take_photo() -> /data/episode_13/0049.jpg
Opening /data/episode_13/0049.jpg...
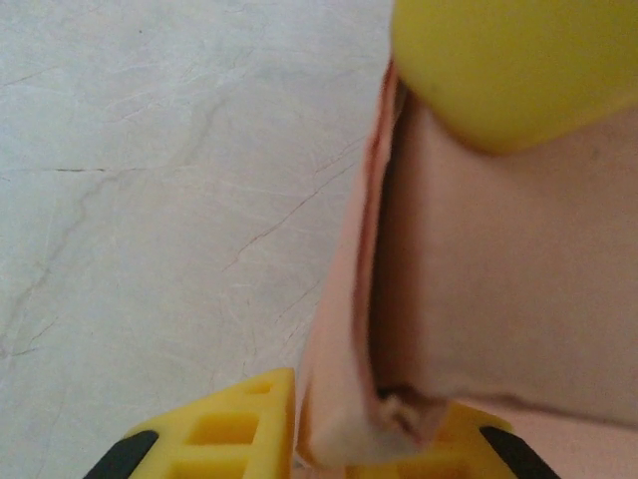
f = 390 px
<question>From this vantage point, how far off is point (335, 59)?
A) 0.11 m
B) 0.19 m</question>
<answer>B</answer>
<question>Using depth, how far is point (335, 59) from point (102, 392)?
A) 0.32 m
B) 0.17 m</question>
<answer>B</answer>
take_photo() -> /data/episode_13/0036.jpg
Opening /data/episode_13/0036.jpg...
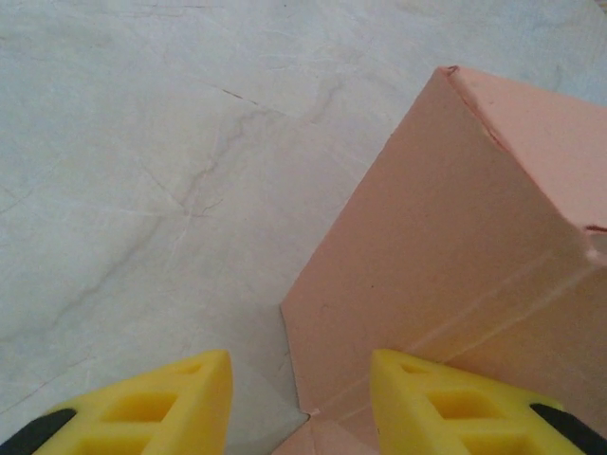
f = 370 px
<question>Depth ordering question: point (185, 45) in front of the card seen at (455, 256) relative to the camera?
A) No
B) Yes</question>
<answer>A</answer>
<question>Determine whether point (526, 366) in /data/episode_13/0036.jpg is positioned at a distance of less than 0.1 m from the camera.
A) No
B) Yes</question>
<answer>B</answer>
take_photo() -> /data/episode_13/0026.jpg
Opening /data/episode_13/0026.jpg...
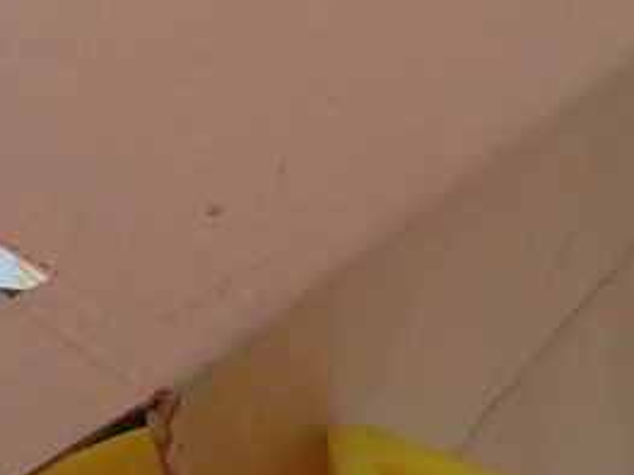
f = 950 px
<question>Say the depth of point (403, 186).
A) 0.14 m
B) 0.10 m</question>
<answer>B</answer>
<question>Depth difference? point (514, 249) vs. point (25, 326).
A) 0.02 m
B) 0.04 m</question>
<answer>B</answer>
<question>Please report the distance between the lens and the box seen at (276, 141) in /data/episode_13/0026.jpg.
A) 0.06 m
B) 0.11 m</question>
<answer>B</answer>
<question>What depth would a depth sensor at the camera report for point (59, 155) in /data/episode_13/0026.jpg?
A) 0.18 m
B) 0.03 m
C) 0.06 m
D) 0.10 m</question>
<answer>D</answer>
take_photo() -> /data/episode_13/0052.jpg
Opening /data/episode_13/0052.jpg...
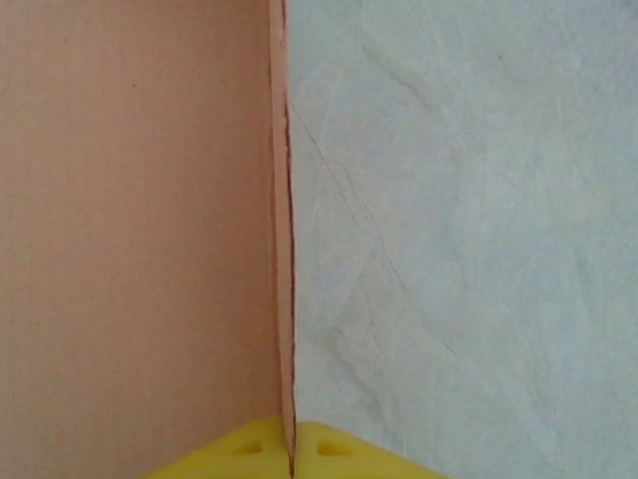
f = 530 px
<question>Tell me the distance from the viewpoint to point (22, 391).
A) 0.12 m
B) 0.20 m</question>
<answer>A</answer>
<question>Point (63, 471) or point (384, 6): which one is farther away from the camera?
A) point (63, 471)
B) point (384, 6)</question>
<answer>B</answer>
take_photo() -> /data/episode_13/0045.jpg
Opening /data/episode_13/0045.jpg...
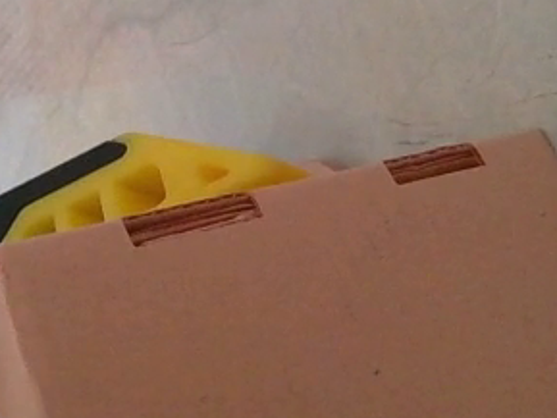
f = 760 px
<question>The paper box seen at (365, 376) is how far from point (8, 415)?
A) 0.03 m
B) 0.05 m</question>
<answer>B</answer>
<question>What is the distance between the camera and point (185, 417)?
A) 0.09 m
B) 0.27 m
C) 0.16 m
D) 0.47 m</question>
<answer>A</answer>
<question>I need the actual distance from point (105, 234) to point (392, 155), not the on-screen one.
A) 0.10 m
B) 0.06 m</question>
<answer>A</answer>
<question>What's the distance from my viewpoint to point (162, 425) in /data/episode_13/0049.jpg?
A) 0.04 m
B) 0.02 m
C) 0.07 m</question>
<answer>C</answer>
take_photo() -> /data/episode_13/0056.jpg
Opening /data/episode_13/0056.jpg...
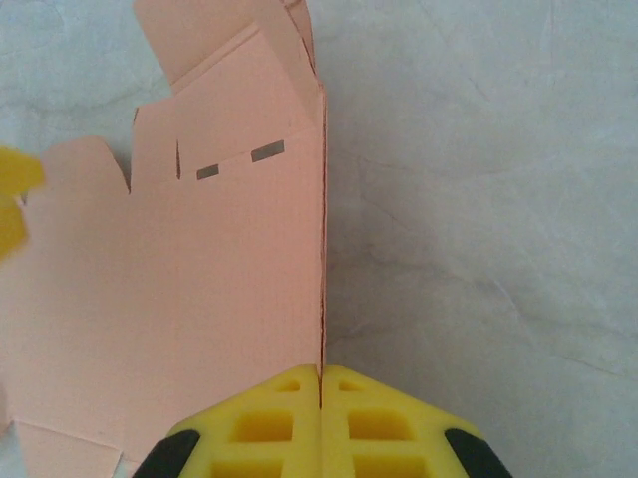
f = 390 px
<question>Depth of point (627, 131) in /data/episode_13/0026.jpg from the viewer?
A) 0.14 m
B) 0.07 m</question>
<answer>A</answer>
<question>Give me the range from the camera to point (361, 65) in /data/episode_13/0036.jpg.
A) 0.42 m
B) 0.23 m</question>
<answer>B</answer>
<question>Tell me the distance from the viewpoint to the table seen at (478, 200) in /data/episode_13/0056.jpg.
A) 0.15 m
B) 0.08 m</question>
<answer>A</answer>
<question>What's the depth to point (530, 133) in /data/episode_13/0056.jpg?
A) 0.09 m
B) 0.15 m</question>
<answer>B</answer>
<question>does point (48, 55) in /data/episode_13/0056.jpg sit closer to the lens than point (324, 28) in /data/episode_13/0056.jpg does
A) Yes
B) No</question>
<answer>B</answer>
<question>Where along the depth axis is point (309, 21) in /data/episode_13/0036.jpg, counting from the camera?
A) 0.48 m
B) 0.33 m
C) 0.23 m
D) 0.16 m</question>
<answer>C</answer>
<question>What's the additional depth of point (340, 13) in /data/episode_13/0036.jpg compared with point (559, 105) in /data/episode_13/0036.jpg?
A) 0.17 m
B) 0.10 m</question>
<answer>A</answer>
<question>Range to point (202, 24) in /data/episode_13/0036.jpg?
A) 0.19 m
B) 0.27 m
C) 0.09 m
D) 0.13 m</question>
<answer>A</answer>
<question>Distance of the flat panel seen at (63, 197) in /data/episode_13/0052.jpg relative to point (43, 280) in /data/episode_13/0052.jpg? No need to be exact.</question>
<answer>0.02 m.</answer>
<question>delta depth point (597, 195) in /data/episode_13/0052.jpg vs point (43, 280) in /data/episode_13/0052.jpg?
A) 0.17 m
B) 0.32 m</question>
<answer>A</answer>
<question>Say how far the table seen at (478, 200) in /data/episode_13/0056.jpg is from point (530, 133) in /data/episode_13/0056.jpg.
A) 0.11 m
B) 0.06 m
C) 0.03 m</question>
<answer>C</answer>
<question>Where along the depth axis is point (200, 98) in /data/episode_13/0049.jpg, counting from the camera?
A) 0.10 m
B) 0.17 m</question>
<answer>B</answer>
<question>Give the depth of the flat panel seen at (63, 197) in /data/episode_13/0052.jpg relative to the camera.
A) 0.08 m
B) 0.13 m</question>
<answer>B</answer>
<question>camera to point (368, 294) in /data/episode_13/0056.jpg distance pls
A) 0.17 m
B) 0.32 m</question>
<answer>A</answer>
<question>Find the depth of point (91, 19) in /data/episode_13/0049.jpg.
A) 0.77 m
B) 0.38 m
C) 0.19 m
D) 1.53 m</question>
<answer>C</answer>
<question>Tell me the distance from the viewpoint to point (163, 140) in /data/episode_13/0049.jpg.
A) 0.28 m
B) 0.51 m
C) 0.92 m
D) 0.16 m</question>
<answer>D</answer>
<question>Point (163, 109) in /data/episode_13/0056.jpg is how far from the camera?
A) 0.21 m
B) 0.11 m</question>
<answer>A</answer>
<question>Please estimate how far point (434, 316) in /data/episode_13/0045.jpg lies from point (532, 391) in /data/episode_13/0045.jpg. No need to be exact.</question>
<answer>0.02 m.</answer>
